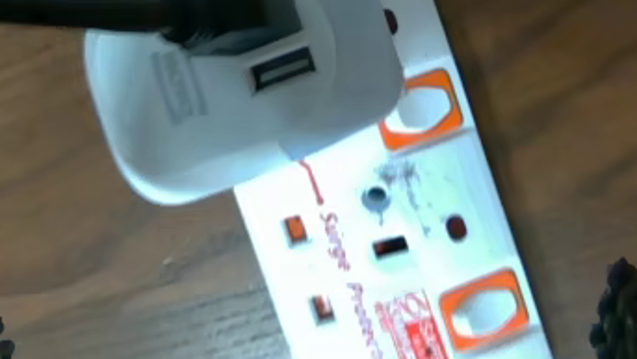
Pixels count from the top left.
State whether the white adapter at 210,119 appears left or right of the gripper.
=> Left.
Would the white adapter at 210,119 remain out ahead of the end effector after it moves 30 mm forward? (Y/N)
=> Y.
